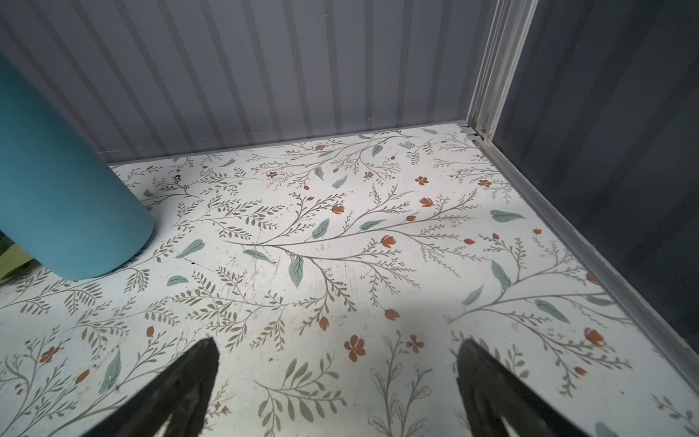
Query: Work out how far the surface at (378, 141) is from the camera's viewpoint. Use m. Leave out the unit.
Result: 0.403
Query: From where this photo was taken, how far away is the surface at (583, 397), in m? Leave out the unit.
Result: 0.157
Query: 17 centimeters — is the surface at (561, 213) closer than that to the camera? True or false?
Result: false
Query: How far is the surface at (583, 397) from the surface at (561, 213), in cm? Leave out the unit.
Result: 23.1
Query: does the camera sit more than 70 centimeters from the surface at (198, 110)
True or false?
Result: false
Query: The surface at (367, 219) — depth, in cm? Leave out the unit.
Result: 28.3
